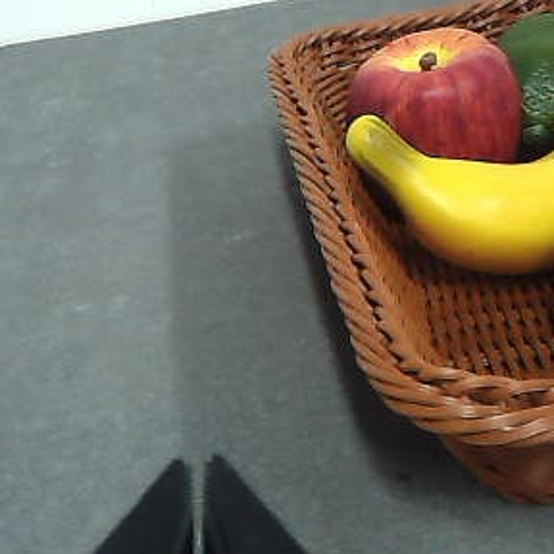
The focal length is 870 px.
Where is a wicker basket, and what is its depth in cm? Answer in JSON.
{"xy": [460, 351], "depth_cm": 29.9}
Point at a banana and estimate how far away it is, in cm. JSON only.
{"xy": [485, 216], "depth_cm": 29.8}
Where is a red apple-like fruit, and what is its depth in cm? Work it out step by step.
Location: (443, 85)
Endpoints: (353, 83), (520, 98)
Span in pixels = √((520 - 353)² + (98 - 83)²) = 168 px
Physical span ≈ 6.4 cm
Depth = focal length · physical span / span in pixels = 870 · 6.4 / 168 = 33.1 cm
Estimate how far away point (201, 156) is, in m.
0.480
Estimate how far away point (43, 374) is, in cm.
34.0
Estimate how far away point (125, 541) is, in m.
0.097
